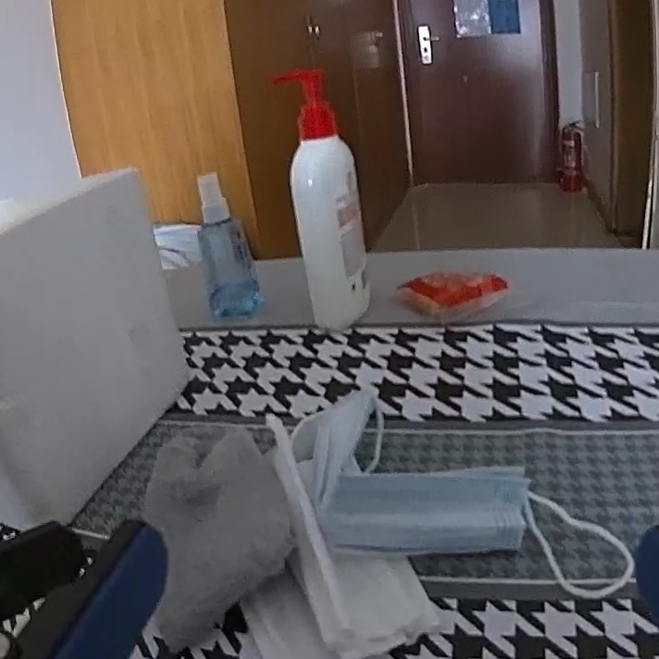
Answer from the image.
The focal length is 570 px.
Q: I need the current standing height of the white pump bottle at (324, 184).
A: 160 millimeters
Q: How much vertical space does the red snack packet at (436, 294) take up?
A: 29 millimeters
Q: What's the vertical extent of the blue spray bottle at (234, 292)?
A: 119 millimeters
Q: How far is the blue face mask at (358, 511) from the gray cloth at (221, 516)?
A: 74 millimeters
